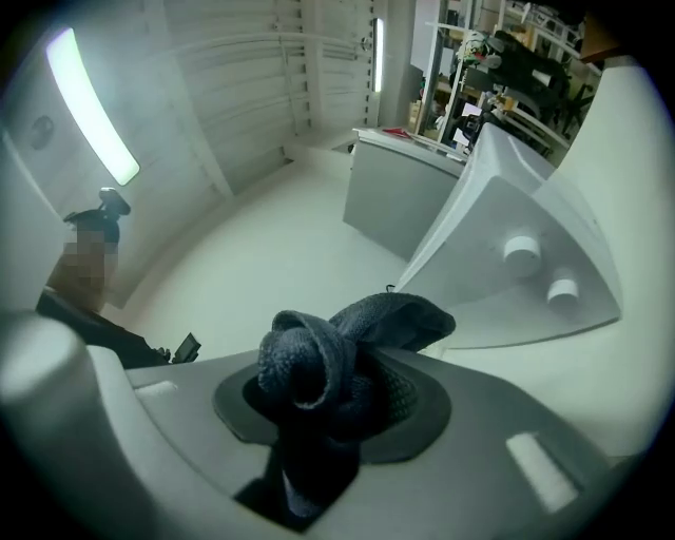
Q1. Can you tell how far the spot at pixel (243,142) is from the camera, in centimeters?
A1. 130.4 centimeters

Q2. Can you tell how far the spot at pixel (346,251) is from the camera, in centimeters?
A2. 106.8 centimeters

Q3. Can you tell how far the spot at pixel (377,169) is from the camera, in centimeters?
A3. 69.3 centimeters

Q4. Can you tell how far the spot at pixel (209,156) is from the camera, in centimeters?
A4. 101.8 centimeters

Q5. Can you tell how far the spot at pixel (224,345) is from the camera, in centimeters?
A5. 77.2 centimeters

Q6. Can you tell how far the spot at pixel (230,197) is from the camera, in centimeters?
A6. 143.1 centimeters

